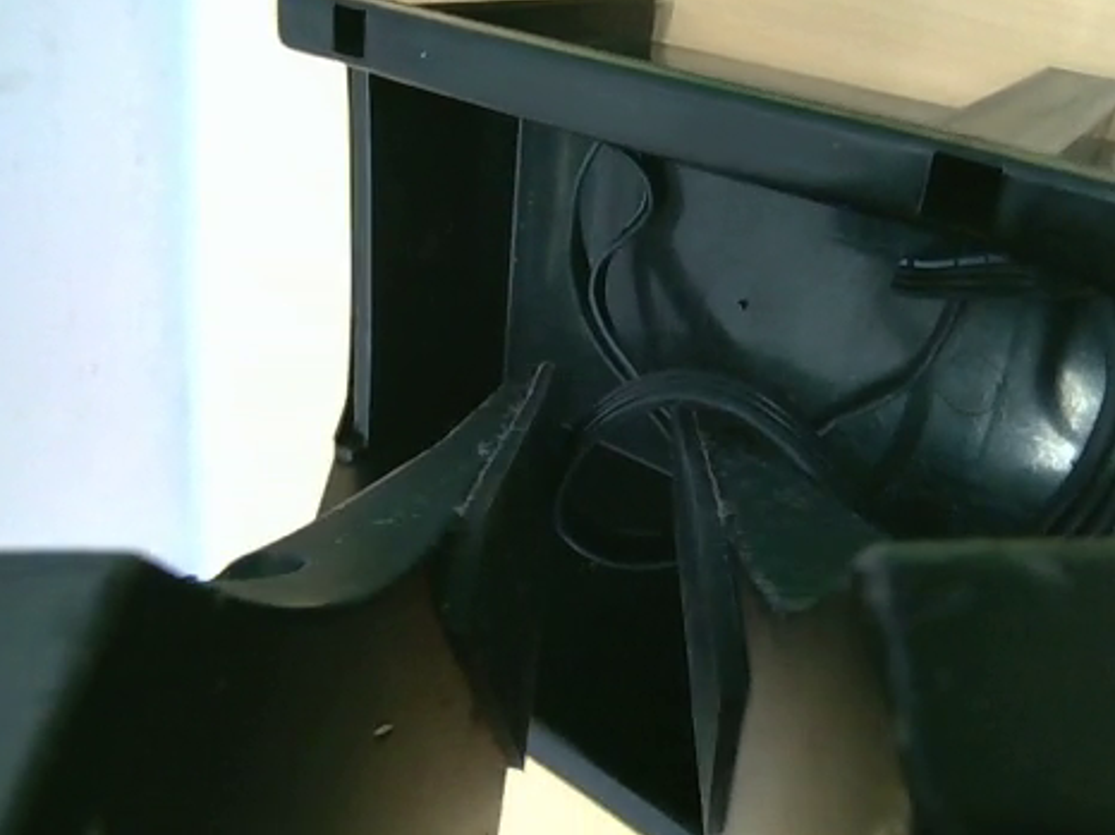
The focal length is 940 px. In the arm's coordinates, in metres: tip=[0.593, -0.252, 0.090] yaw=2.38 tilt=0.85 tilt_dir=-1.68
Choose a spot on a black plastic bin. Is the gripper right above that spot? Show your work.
Black plastic bin: pixel (814, 194)
Spot straight below the gripper: (778, 301)
Error right in the image ~ 0.043 m
Error up in the image ~ 0.036 m
Image right, in the arm's axes = (cos(yaw), sin(yaw)) = (cos(2.38), sin(2.38)) = (-0.724, 0.690)
Image up, in the arm's axes = (-sin(yaw), cos(yaw)) = (-0.690, -0.724)
Move = error right * image right + error up * image up = 0.043 * (-0.724, 0.690) + 0.036 * (-0.690, -0.724) = (-0.056, 0.004) m
Target = tip + move = (0.593, -0.252) + (-0.056, 0.004) = (0.537, -0.248) m
Length of the move = sqrt((-0.056)**2 + 0.004**2) = 0.056 m
Lined up (within 0.02 m)? 0.056 >= 0.02, so no
